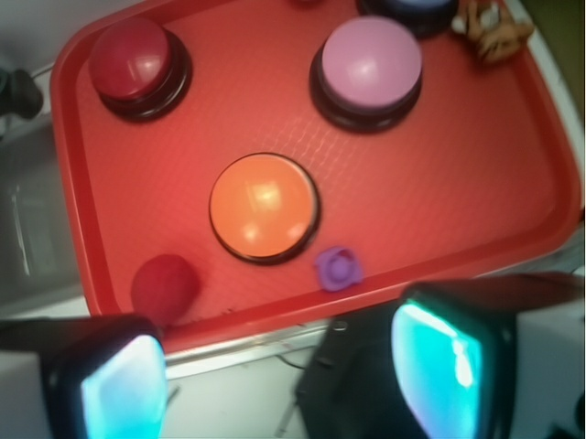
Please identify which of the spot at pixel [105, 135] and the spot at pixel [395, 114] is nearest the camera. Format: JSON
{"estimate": "spot at pixel [395, 114]"}
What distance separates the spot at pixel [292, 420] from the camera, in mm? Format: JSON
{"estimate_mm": 233}
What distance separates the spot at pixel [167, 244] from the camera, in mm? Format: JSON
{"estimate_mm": 252}
